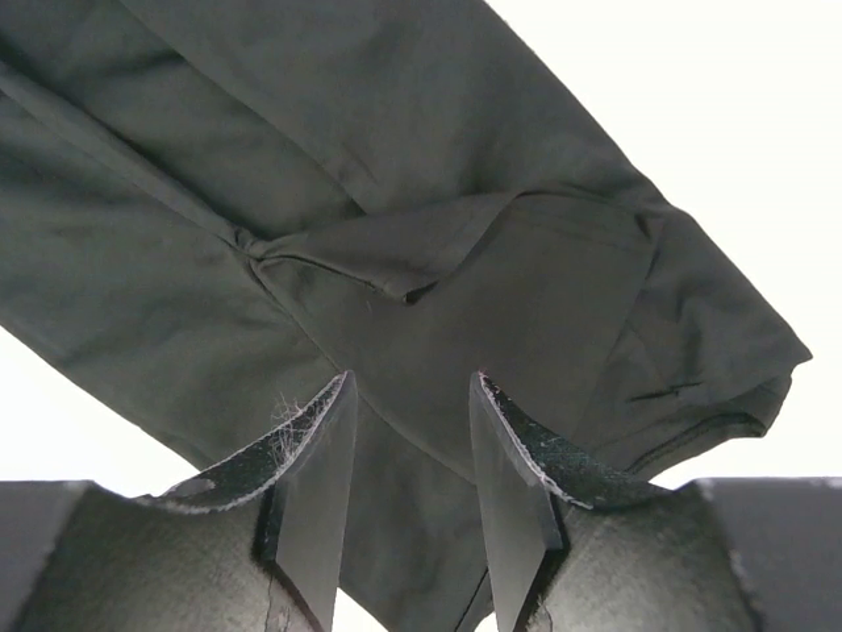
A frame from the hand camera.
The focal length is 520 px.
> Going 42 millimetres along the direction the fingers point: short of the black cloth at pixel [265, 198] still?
Yes.
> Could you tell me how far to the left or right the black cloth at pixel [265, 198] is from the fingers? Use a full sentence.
The left-right offset of the black cloth at pixel [265, 198] with respect to the end effector is 6 centimetres to the left.
